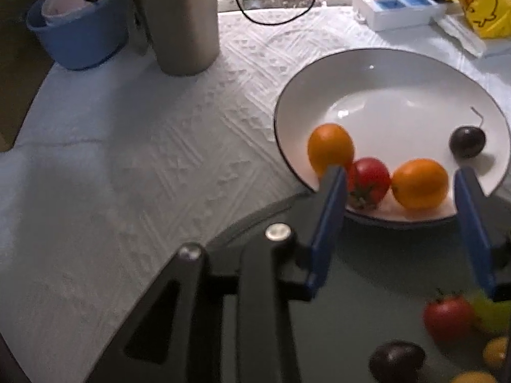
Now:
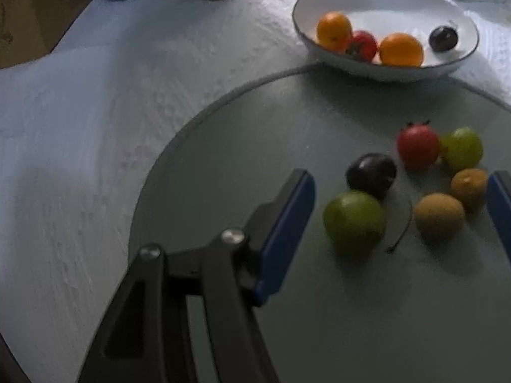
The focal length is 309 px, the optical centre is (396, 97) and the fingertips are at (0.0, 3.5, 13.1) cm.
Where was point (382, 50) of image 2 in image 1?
[398, 186]
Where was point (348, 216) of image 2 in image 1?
out of view
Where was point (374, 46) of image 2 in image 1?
[386, 179]
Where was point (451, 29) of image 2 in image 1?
[478, 132]
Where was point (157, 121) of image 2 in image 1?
[135, 275]
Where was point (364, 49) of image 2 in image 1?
[374, 191]
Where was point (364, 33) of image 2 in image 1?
[373, 163]
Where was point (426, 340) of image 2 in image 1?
out of view
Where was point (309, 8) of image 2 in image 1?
[296, 108]
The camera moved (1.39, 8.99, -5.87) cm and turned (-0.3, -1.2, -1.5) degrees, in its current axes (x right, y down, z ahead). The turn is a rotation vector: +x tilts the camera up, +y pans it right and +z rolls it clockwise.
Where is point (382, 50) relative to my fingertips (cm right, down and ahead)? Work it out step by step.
Same point in image 1: (398, 186)
Lens distortion: small
With the camera's turn undone = (398, 186) rotated by (0.3, 1.2, 1.5) degrees = (402, 184)
Parallax in y = 184 - 50 = 134 px
Pixels from centre = 184 - 97 = 87 px
Depth = (focal length * move down - pixels from centre * move ahead) / parallax = (309 * 8.99 - 87 * (-5.87)) / 134 = (2777.91 - (-510.69)) / 134 = 3288.6 / 134 = 24.5 cm
Right of the camera ~ -1.1 cm
Down from the camera ~ -3.9 cm
From the fingertips = (right, down, depth) - fingertips = (-1.1, -3.9, 24.5) - (0.0, 3.5, 13.1) = (-1.1, -7.4, 11.4) cm
Would the fingertips close on that exact spot? no
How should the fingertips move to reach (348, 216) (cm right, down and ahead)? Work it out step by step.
Same point in image 1: out of view, so can't triangulate
Estimated depth ~ 13.6 cm
Right of the camera ~ -2.3 cm
Down from the camera ~ 5.6 cm
From the fingertips = (right, down, depth) - fingertips = (-2.3, 5.6, 13.6) - (0.0, 3.5, 13.1) = (-2.3, 2.1, 0.5) cm
Would the fingertips close on that exact spot? no
